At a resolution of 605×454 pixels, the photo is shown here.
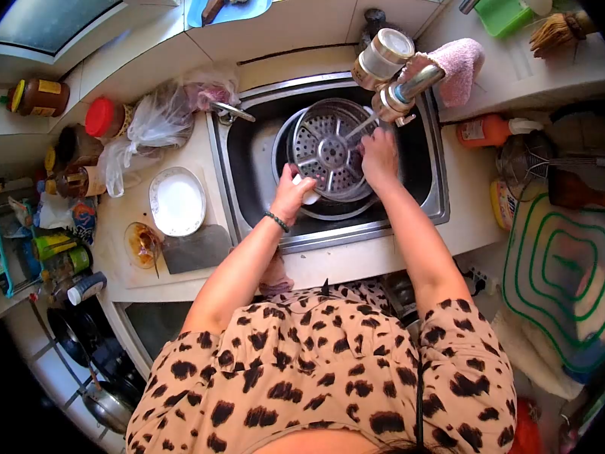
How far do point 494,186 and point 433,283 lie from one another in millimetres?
396

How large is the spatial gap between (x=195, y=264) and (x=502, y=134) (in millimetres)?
774

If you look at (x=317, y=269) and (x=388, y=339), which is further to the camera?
(x=317, y=269)

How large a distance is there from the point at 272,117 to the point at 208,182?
0.30 m

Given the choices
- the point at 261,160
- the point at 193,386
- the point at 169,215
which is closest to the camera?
the point at 193,386

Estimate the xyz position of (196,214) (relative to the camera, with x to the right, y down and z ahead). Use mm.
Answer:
(-238, -27, 489)

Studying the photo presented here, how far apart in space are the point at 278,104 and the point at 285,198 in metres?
0.40

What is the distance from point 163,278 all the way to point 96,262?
1.156ft

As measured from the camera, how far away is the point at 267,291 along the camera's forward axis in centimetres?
54.3

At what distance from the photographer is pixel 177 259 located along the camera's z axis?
0.55 m

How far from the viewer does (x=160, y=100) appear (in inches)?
15.78

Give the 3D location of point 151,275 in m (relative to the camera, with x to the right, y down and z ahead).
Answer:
(-0.433, 0.144, 0.561)

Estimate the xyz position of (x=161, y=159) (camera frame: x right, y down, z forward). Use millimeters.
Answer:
(-346, -165, 480)

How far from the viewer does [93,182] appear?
421mm

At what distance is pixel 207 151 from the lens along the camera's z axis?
1.584ft

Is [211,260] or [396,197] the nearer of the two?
[396,197]

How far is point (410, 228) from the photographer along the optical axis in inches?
14.22

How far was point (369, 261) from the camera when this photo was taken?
52.9 cm

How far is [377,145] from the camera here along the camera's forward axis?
443 millimetres

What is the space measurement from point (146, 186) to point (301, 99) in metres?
0.51

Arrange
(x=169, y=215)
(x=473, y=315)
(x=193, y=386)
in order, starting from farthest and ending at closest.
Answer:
(x=169, y=215) → (x=473, y=315) → (x=193, y=386)

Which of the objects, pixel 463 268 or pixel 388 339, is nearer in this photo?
pixel 388 339

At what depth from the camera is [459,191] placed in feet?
1.60
